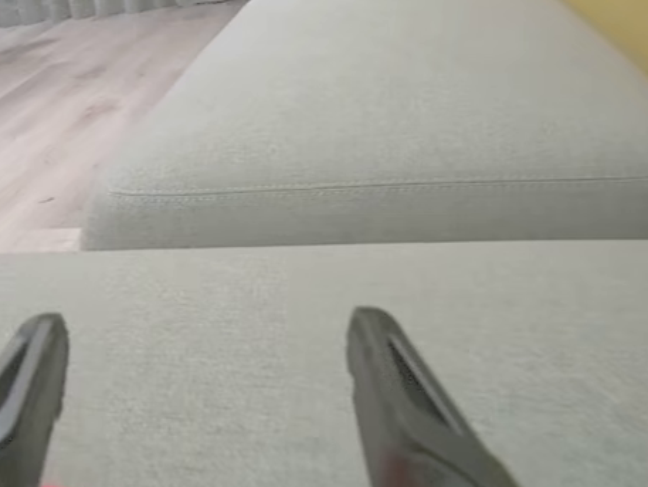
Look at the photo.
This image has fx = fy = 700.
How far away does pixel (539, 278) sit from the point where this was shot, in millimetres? 366 mm
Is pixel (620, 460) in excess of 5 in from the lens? yes
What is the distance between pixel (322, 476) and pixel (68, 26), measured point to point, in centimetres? 377.2 cm
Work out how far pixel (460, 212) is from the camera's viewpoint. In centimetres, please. 58.9 cm
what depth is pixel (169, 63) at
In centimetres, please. 256.8 cm
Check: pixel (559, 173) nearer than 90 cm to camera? yes
